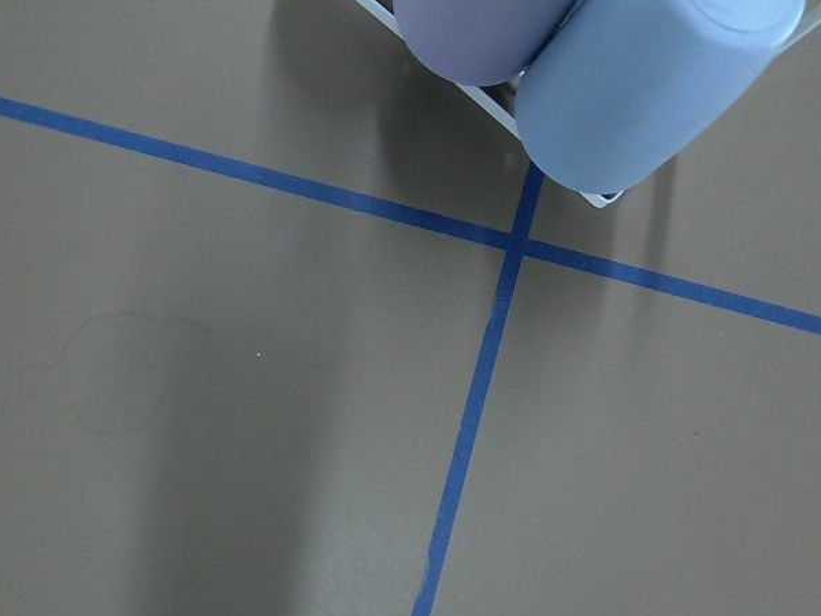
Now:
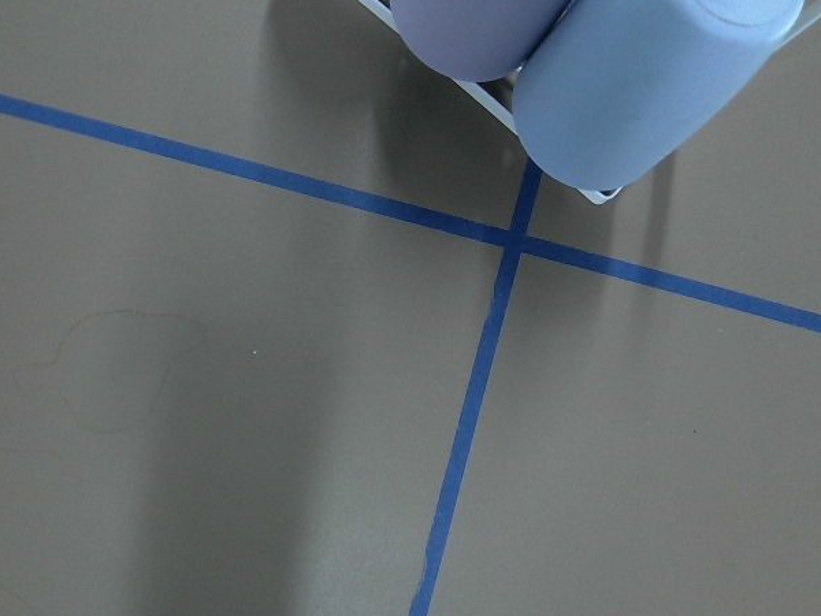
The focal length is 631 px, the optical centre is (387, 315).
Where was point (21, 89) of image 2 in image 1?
[24, 92]
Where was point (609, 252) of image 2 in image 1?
[610, 255]
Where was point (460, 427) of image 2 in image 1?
[462, 429]
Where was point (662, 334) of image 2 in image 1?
[663, 336]
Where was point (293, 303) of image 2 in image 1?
[296, 305]
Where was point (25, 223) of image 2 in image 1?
[28, 226]
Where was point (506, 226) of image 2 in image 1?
[508, 229]
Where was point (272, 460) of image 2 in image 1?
[276, 462]
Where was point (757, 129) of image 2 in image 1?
[757, 132]
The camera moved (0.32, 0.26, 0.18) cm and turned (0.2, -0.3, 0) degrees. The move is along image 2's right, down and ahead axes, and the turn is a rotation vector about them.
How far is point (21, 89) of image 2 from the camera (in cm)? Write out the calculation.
In image 1: (24, 92)
Lens distortion: small
With the camera's turn undone = (24, 92) rotated by (-0.2, 0.3, 0) degrees = (29, 95)
Parallax in x = 29 - 21 = 8 px, too small to triangulate
Depth by eye ~ 34.7 cm
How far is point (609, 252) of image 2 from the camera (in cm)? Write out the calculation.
In image 1: (610, 255)
Lens distortion: small
With the camera's turn undone = (610, 255) rotated by (-0.2, 0.3, 0) degrees = (614, 257)
Parallax in x = 614 - 609 = 5 px, too small to triangulate
Depth by eye ~ 36.0 cm
